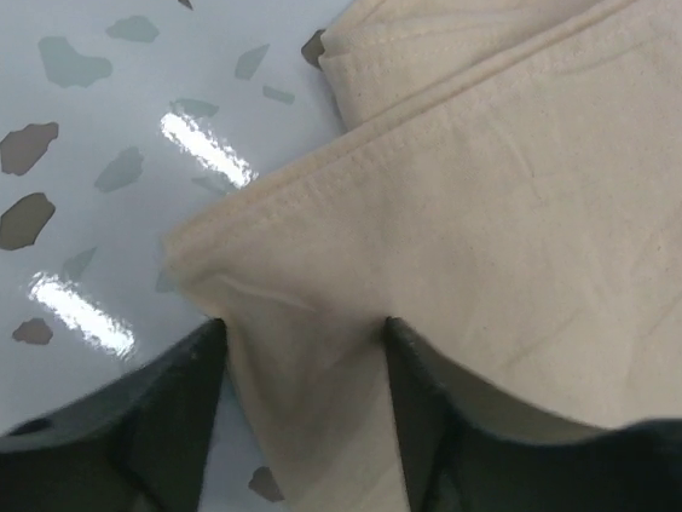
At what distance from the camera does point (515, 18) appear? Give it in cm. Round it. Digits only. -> 17
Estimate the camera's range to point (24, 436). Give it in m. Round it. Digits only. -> 0.07
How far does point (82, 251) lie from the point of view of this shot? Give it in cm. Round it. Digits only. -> 14
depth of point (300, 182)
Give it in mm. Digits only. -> 152
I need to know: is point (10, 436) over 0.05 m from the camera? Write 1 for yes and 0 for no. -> 1
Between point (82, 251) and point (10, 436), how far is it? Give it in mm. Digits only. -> 87
